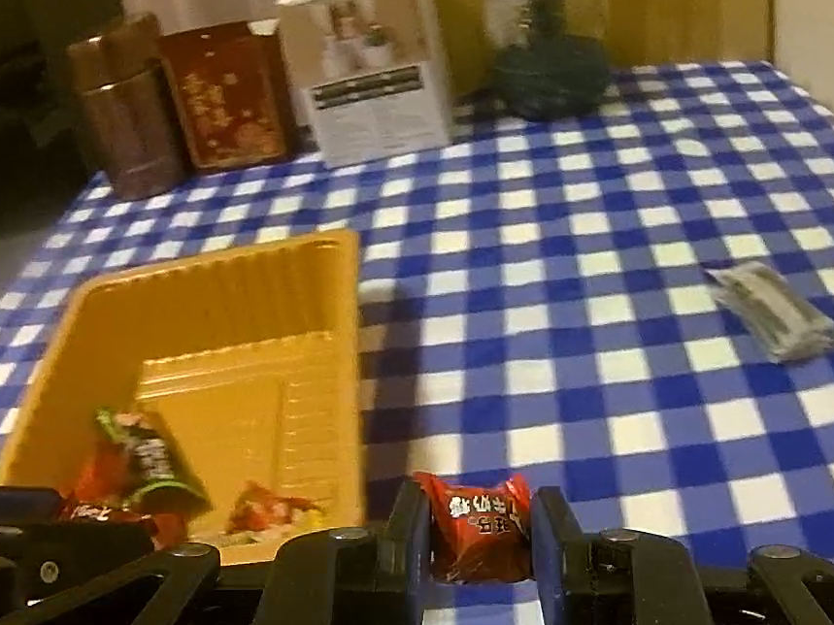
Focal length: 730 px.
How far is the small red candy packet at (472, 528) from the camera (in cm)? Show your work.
Physical size ≈ 1.9 cm
Endpoints: (472, 485), (472, 584)
Apparent size = 584 − 485 = 99 px
Depth = focal length × physical size / apparent size = 730 × 1.9 / 99 = 14.0 cm
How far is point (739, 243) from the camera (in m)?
0.50
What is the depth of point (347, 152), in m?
0.71
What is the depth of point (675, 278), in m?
0.48
